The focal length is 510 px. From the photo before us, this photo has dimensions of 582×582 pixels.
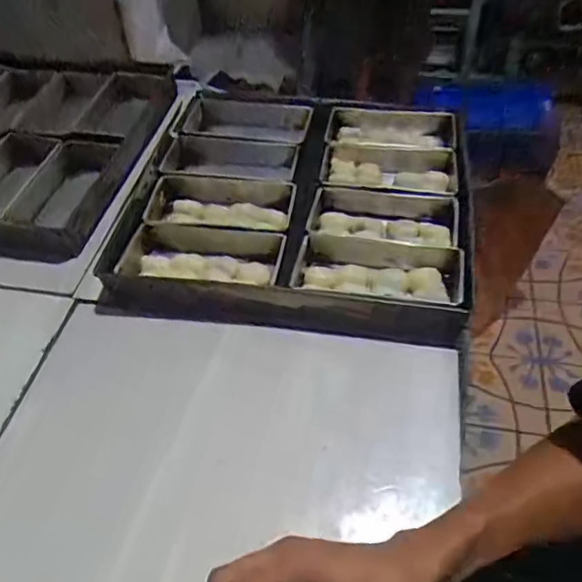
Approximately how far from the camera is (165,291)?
2.126ft

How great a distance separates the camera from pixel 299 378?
2.021 feet

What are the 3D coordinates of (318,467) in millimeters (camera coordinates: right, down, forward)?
(29, 185, 541)

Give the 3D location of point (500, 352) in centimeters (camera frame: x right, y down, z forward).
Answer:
(26.6, 7.8, 65.3)

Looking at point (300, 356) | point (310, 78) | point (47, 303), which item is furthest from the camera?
point (310, 78)

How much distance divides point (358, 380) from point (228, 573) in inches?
12.80

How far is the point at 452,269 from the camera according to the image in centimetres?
65.6

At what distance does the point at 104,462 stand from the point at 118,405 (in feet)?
0.263

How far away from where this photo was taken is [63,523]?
67.1 cm

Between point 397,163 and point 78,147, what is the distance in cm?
50.3

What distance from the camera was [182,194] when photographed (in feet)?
2.475

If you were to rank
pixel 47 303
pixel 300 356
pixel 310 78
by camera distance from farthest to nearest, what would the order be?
pixel 310 78 → pixel 47 303 → pixel 300 356

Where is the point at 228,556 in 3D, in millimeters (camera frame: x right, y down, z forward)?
(-81, 346, 670)

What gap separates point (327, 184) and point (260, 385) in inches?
12.17

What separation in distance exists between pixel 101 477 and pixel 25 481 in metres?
0.094

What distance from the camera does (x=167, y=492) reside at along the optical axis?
68.1 cm

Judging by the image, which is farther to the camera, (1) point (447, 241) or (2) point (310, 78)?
(2) point (310, 78)

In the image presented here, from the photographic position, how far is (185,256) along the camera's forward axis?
0.697 m

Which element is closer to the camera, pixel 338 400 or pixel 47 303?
pixel 338 400

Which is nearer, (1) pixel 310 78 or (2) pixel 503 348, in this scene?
(2) pixel 503 348

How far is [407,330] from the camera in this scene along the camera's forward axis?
2.014 ft

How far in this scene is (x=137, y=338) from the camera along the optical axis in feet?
2.138

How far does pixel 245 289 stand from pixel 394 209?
26.4 cm
